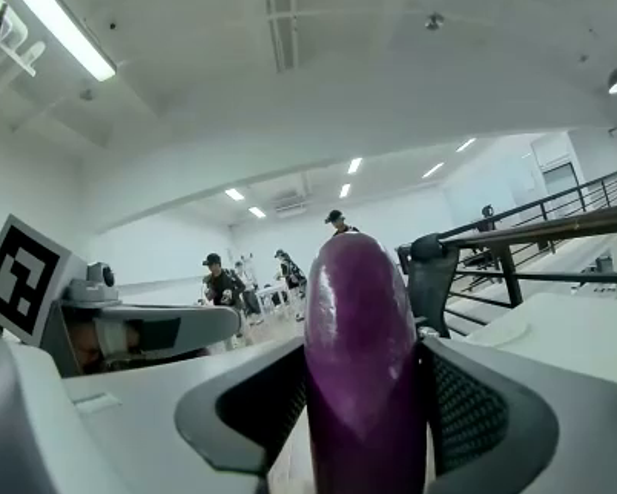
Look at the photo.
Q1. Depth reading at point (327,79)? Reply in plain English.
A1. It's about 1.4 m away.

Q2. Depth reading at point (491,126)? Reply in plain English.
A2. It's about 1.4 m away.

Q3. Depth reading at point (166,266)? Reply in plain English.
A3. It's about 3.1 m away.

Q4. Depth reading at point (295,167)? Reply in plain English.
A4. It's about 1.6 m away.

